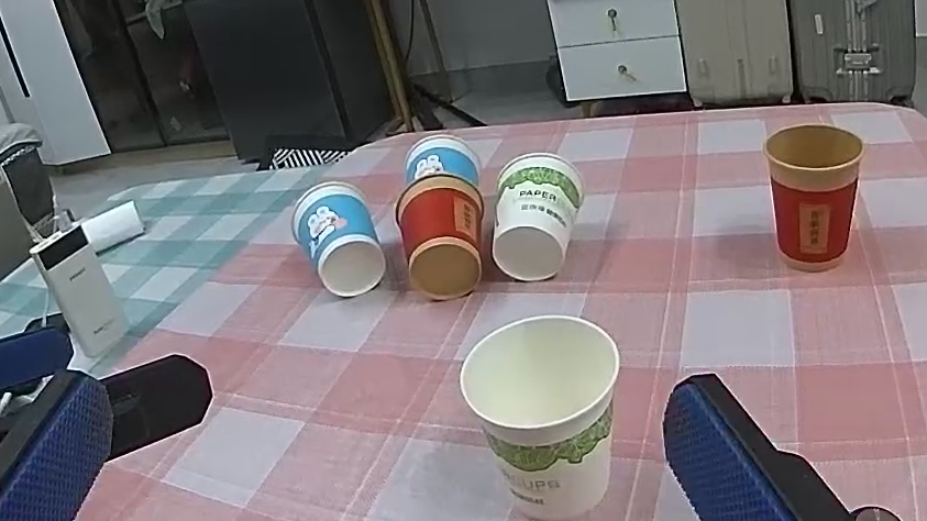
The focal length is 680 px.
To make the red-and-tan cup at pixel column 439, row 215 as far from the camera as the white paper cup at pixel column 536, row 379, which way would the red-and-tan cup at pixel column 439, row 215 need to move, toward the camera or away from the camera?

toward the camera

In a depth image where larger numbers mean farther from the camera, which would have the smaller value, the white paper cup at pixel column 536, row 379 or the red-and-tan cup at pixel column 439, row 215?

the white paper cup

